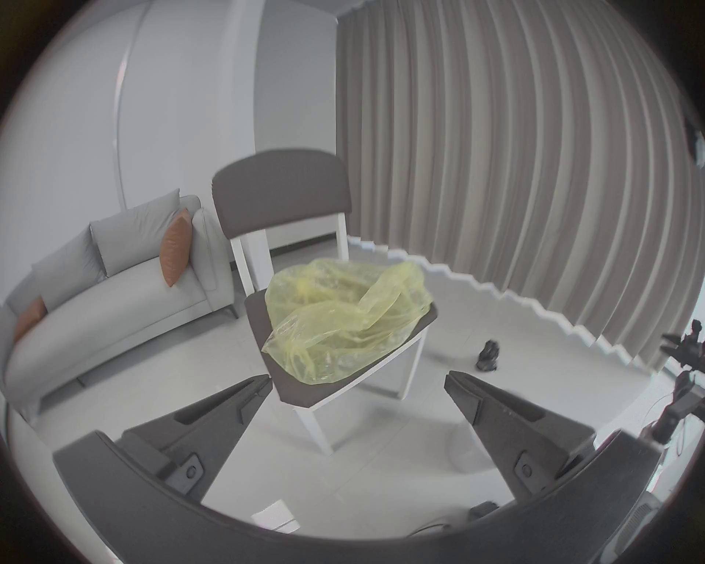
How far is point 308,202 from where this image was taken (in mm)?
542

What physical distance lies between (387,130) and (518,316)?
5.996ft

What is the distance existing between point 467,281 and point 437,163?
3.202 feet

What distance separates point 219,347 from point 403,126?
2080 millimetres

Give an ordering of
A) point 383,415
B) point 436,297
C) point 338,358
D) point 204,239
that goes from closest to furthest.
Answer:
point 338,358 → point 383,415 → point 204,239 → point 436,297

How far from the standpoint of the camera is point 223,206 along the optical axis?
416 millimetres

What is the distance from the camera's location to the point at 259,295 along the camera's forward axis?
1.774 feet

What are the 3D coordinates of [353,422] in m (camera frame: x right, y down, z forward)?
(0.003, 0.504, 0.594)

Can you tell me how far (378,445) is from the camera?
51.8 centimetres

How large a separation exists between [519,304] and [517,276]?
0.708 feet

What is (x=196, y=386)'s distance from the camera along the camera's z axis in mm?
658

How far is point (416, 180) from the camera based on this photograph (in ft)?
4.649

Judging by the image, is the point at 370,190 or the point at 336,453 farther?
the point at 370,190

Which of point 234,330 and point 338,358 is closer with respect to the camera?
point 338,358

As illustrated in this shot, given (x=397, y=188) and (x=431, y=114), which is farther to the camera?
(x=397, y=188)

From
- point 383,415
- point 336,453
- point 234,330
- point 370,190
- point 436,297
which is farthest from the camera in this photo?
point 370,190

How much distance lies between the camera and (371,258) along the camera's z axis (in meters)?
1.861

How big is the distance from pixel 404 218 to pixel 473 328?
1146mm

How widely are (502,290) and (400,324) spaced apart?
1.352 m

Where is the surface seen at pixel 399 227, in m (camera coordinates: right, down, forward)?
(0.448, -0.527, 1.770)

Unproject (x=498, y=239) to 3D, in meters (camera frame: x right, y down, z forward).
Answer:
(1.034, -0.304, 1.136)

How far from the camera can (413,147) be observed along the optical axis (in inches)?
51.37

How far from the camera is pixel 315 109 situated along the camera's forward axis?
5.135 feet
